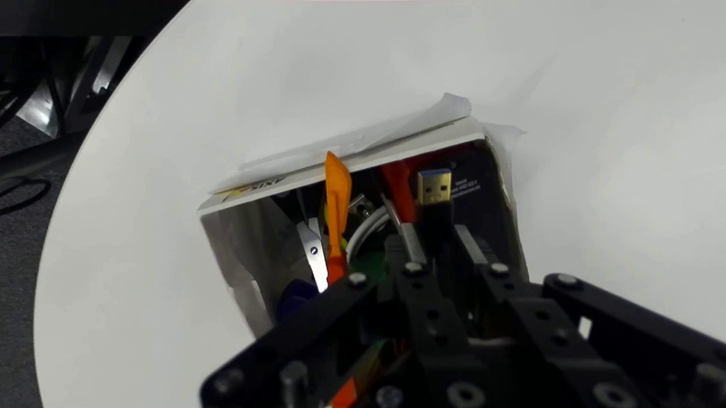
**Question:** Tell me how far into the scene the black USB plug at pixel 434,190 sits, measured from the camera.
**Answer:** ~15.8 cm

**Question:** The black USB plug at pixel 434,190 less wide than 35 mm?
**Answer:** yep

